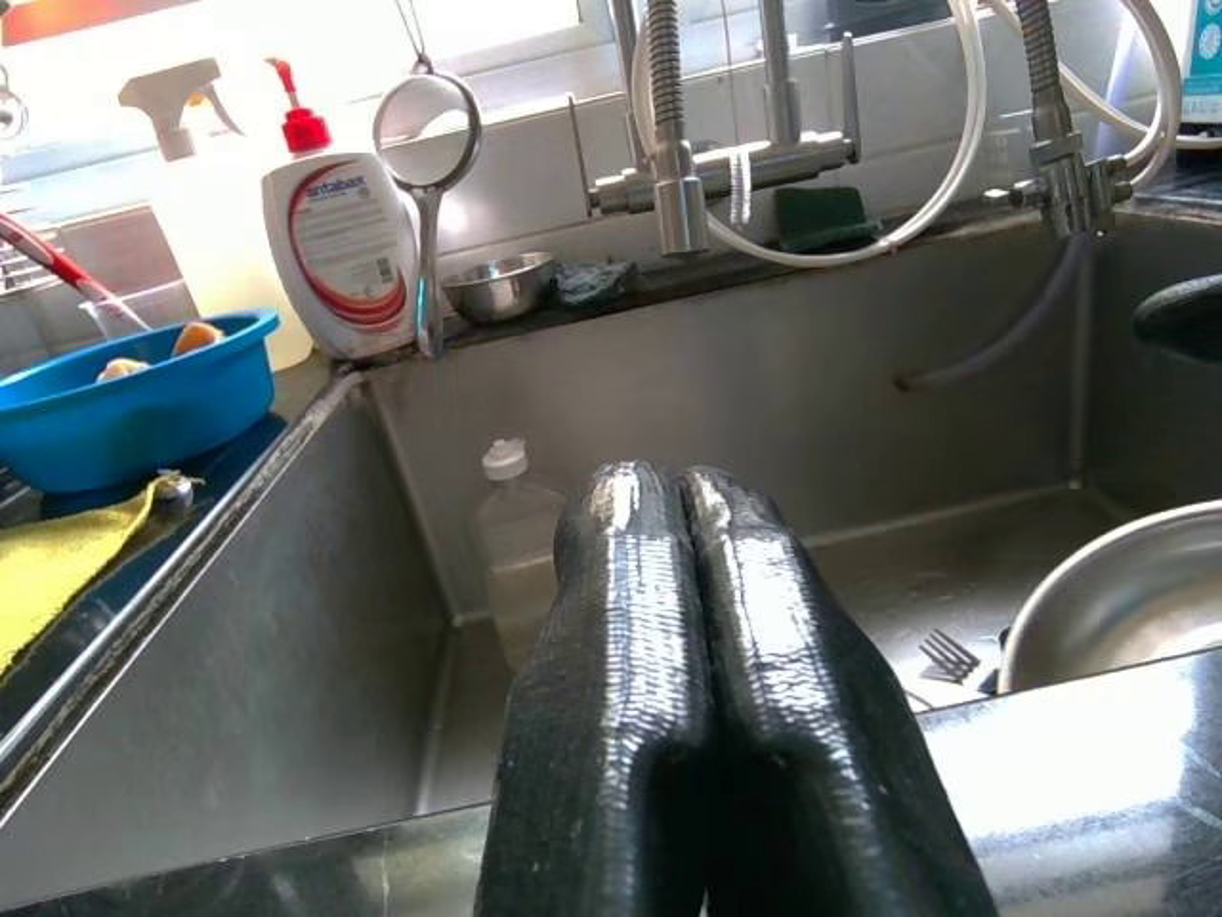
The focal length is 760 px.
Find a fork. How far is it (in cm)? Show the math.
Position in the image: (949, 656)
Edges: (927, 638), (970, 672)
Span in pixels = √((970 - 927)² + (672 - 638)²) = 55 px
Physical span ≈ 3.5 cm
Depth = focal length · physical span / span in pixels = 760 · 3.5 / 55 = 48.4 cm
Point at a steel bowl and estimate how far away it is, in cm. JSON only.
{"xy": [1127, 595], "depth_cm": 31.3}
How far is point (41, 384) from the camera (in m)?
0.442
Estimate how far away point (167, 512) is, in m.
0.332
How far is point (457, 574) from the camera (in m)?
0.592
